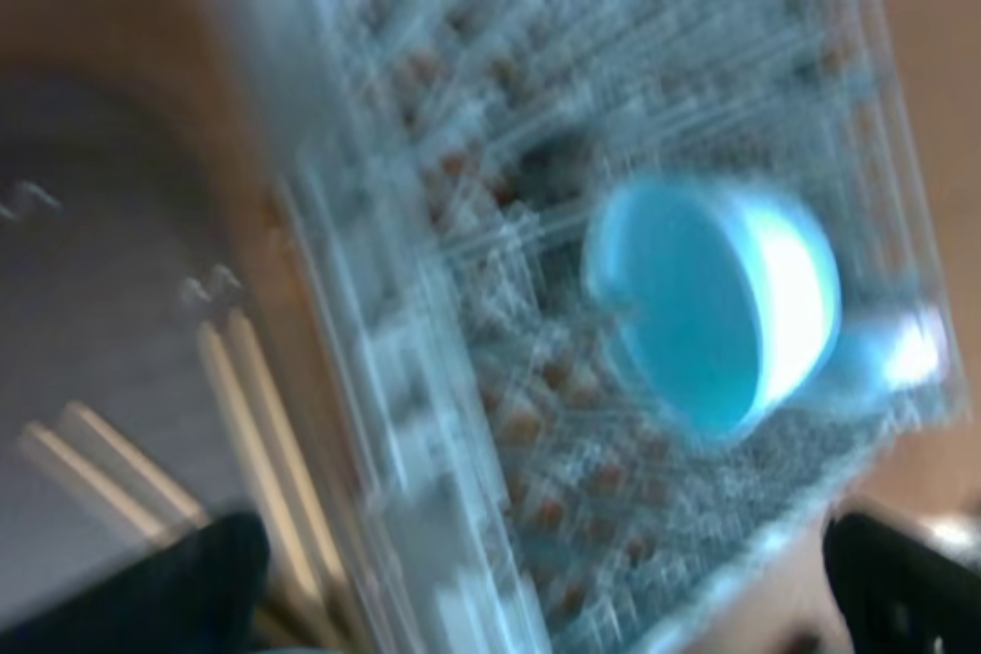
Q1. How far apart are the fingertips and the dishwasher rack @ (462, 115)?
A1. 28.2 cm

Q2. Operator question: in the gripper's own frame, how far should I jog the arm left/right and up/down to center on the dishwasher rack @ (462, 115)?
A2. left: 4.9 cm / up: 3.4 cm

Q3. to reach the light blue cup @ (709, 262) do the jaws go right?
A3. yes

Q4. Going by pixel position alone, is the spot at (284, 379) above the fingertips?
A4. yes

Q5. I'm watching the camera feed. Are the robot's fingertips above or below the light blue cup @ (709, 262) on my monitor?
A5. below

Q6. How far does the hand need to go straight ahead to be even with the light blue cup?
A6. 15.6 cm

